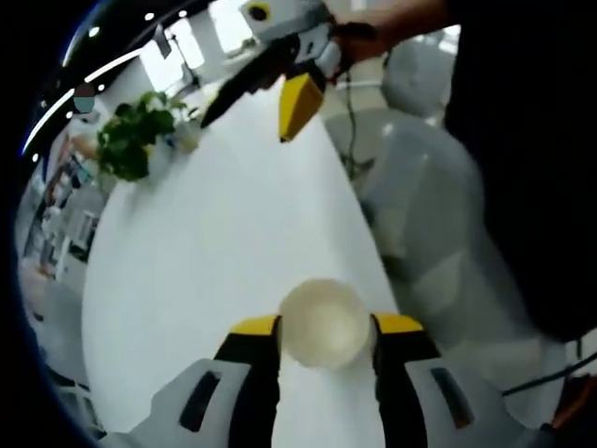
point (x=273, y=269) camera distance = 11.5 inches
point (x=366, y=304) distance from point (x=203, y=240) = 12.2 inches
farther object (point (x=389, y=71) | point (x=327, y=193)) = Point (x=389, y=71)
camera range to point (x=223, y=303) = 11.2 inches
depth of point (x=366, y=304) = 9.2 inches
